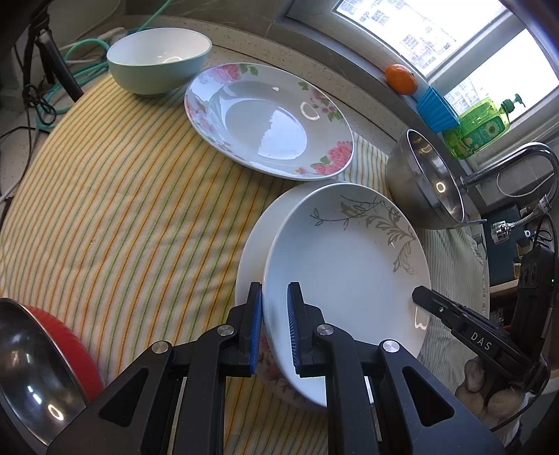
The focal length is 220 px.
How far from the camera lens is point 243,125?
19.8 cm

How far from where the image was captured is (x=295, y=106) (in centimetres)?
23.0

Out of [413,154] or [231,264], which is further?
[413,154]

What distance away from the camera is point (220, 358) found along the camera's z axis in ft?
0.209

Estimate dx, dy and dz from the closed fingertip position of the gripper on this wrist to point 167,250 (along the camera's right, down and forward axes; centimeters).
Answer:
(-7.7, -2.2, 1.1)

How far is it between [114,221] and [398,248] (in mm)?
260

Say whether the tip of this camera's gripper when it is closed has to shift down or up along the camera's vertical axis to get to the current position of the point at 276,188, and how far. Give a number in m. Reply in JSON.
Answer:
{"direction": "up", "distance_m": 0.074}

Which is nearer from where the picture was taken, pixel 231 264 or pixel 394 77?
pixel 231 264

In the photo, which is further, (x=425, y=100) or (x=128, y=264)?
(x=425, y=100)

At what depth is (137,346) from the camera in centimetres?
11.1

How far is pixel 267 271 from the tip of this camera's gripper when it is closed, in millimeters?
18

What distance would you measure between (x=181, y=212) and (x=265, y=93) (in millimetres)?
176

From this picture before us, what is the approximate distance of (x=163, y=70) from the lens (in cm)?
12.5

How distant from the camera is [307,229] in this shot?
16.5cm

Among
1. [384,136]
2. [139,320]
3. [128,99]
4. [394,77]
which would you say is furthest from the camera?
[384,136]

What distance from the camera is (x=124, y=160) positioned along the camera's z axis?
14.3 centimetres

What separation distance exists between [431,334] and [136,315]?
1.155 ft

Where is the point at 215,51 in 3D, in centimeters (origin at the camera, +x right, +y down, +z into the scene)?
(-11.2, -33.6, 28.3)

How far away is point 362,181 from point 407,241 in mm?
93

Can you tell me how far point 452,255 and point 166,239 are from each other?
1.474 ft

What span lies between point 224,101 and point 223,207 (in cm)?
12.1

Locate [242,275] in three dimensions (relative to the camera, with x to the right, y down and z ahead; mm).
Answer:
(-20, 25, 126)

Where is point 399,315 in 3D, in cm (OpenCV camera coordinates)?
(12.5, 8.4, 17.9)

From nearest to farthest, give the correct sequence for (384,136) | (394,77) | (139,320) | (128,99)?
1. (139,320)
2. (128,99)
3. (394,77)
4. (384,136)

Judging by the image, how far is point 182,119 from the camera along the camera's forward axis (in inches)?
6.92

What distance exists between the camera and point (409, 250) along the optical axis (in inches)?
7.54

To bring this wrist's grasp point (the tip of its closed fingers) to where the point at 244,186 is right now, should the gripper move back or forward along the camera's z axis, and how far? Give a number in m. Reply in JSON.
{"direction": "forward", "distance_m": 0.046}
